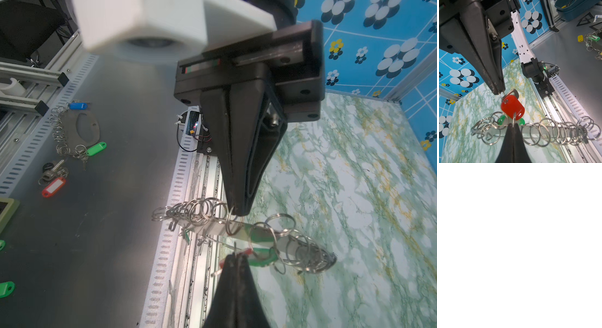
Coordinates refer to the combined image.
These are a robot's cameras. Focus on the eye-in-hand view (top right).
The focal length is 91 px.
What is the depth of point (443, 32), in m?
0.085
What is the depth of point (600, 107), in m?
0.309
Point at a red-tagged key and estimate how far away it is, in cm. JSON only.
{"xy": [512, 108], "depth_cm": 10.7}
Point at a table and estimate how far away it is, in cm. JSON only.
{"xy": [466, 112], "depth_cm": 68.3}
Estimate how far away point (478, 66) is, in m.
0.090
